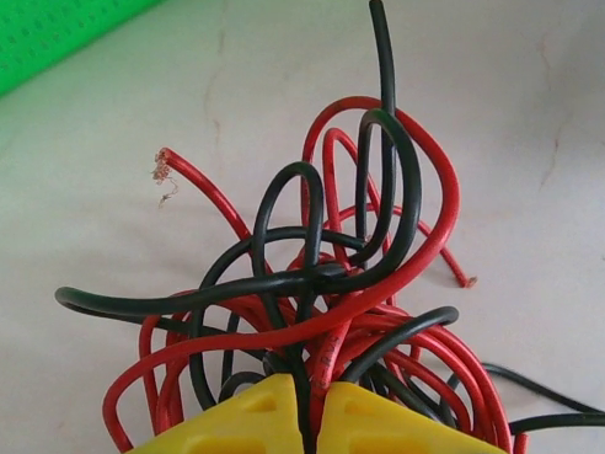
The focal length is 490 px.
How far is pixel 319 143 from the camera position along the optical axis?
0.22 meters

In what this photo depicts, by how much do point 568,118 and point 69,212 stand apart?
0.23m

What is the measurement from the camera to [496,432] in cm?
11.4

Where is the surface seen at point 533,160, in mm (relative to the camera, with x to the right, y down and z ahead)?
(98, -28, 204)

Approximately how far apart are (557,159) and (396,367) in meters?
0.13

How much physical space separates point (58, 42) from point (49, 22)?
1.4 centimetres

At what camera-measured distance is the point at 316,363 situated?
93mm

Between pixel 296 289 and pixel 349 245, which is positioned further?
pixel 349 245

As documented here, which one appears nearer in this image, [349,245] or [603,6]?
[349,245]

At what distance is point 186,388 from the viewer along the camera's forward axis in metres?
0.17

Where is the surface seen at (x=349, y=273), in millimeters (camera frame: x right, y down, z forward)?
(10, 10, 100)

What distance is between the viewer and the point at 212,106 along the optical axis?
0.789ft

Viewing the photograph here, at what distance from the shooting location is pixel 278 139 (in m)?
0.23

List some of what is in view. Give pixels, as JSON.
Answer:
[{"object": "cables", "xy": [330, 290]}]

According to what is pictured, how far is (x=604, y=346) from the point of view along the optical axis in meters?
0.16

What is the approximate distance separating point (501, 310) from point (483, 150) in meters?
0.07

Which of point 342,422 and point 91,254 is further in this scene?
point 91,254

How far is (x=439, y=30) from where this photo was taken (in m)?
0.25
